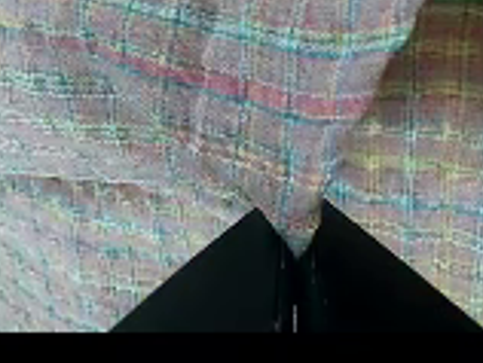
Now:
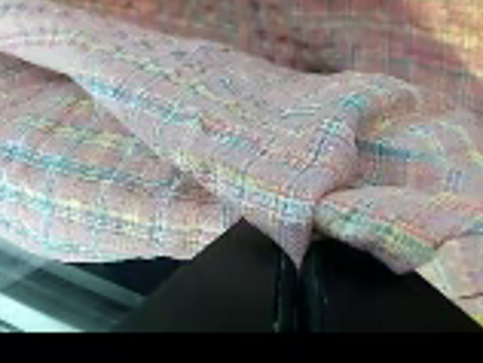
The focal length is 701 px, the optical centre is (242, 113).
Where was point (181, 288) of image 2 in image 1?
on the gripper
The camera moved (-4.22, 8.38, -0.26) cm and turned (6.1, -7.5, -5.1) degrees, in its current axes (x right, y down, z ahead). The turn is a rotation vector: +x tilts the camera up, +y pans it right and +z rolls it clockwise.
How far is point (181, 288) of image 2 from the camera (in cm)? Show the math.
Same point in image 1: it moves with the camera, so can't triangulate
Depth ≈ 11.6 cm
